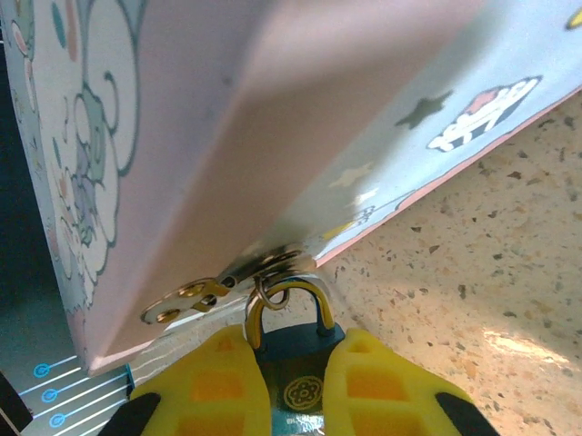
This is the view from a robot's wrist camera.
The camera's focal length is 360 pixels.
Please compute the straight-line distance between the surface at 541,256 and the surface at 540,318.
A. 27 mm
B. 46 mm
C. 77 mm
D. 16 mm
D

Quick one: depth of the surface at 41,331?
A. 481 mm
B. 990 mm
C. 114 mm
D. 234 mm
A

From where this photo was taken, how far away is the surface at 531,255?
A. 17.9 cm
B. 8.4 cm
B

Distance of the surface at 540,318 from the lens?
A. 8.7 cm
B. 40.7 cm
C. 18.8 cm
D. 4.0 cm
A

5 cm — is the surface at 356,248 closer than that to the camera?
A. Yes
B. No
B

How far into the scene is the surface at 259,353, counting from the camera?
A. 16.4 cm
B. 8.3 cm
B

